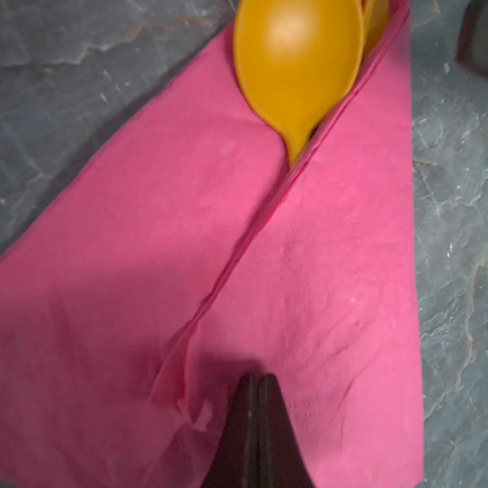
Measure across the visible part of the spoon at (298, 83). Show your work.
True size ~ 3.7 cm
Edge pixels: (239, 83), (353, 83)
Apparent size = 353 - 239 = 114 px
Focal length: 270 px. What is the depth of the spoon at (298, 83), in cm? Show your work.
Depth = focal length * true size / apparent size = 270 * 3.7 / 114 = 8.8 cm
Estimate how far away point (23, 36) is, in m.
0.071
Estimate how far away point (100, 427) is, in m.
0.076
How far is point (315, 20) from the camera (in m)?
0.083
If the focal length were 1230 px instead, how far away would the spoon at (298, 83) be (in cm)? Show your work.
Depth = focal length * true size / apparent size = 1230 * 3.7 / 114 = 39.9 cm
